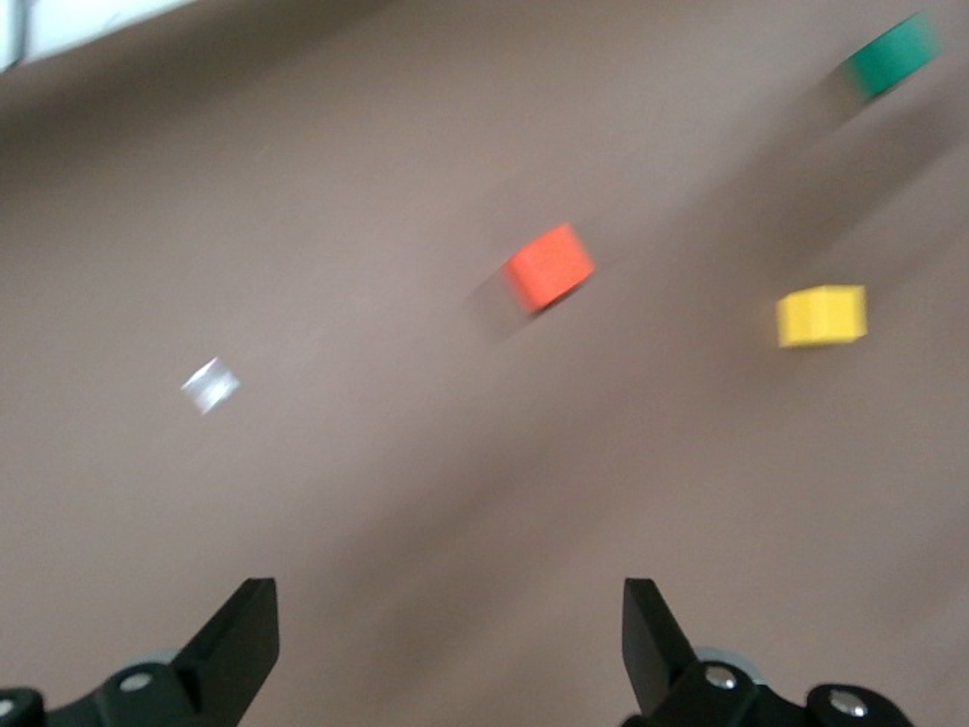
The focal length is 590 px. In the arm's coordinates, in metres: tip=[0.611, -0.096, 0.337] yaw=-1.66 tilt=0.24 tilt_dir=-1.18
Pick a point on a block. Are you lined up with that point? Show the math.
Block: at (553, 264)
Going straight down, the gripper lands at: (393, 452)
Gap right in the picture ≈ 0.133 m
Gap up in the picture ≈ 0.157 m
Picture right, in the arm's axes = (cos(yaw), sin(yaw)) = (cos(-1.66), sin(-1.66)) = (-0.089, -0.996)
Picture up, in the arm's axes = (-sin(yaw), cos(yaw)) = (0.996, -0.089)
Move = gap right × picture right + gap up × picture up = 0.133 × (-0.089, -0.996) + 0.157 × (0.996, -0.089) = (0.145, -0.146) m
Goal = tip + move = (0.611, -0.096) + (0.145, -0.146) = (0.756, -0.242) m
Distance to move = √(0.145² + (-0.146)²) = 0.206 m
Lined up (within 0.02 m)? 0.206 ≥ 0.02, so no
